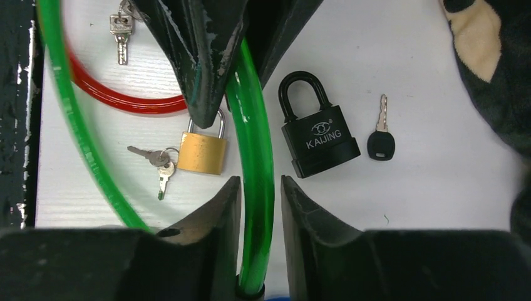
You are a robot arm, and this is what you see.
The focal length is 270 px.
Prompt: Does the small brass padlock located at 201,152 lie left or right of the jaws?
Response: left

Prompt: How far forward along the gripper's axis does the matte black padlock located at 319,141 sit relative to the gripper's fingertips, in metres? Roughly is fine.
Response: 0.07 metres

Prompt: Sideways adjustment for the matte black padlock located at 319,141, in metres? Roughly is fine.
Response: right 0.05 metres

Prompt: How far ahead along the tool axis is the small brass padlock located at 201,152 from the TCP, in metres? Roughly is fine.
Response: 0.06 metres

